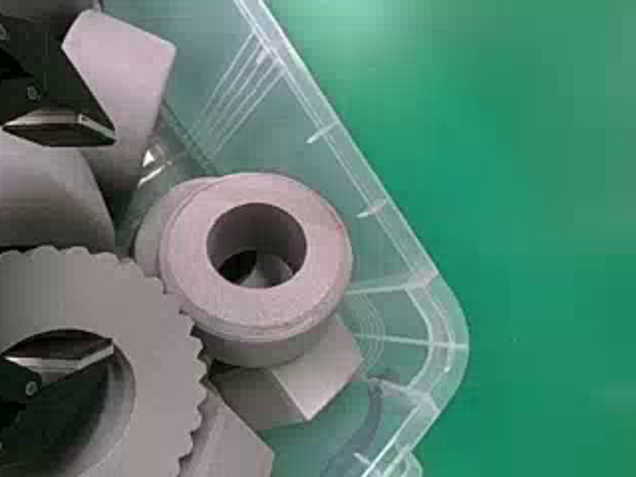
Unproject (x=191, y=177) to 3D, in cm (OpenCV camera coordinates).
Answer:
(-9.6, -4.6, 32.3)

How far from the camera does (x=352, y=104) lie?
427mm

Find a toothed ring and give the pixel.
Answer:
(161, 396)

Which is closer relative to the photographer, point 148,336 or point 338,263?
point 148,336

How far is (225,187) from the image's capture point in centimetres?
22.4

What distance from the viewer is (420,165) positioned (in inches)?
17.71

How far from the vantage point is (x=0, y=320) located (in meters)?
0.137

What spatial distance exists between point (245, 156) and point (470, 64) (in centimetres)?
35.2

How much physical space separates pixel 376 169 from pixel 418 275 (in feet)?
0.696

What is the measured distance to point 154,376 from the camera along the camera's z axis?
0.164m

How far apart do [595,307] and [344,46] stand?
1.389 ft

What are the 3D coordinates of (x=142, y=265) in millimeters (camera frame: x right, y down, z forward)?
(-90, 14, 215)

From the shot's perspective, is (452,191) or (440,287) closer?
(440,287)

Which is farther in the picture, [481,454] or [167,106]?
[481,454]

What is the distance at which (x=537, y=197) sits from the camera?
517 millimetres

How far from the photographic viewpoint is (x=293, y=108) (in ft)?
0.723

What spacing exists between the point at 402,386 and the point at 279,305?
9.0 centimetres

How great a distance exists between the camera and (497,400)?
1.424ft
